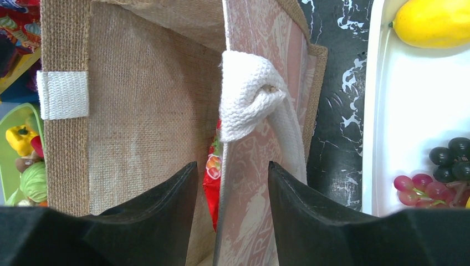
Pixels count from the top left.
- If the burlap bag near (129, 77) swapped spots with whatever lies at the centre of the frame, would the burlap bag near (129, 77) head left or right?
- right
- Compared with the left side of the image, does the right side show less or more of the white tray near (417, 112)?
- more
